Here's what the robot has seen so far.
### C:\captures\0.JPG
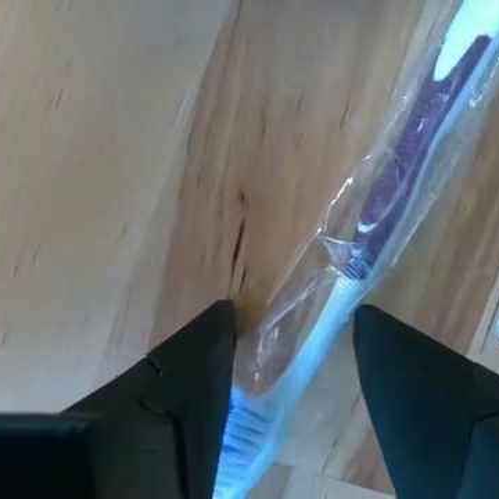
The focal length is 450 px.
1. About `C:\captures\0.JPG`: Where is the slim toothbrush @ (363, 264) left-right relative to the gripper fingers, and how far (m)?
right 0.014
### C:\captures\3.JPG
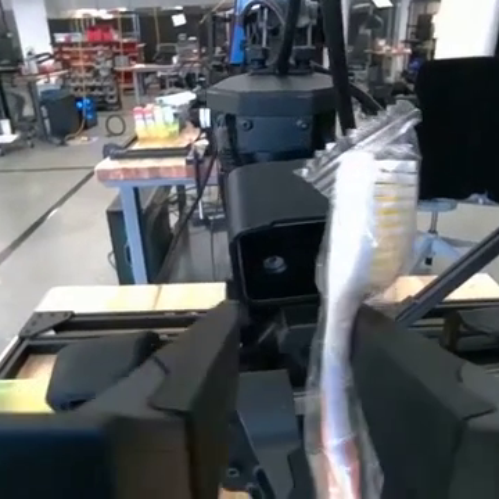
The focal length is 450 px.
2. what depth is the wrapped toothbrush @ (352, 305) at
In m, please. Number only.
0.102
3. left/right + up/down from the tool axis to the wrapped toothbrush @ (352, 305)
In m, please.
right 0.012, then up 0.009
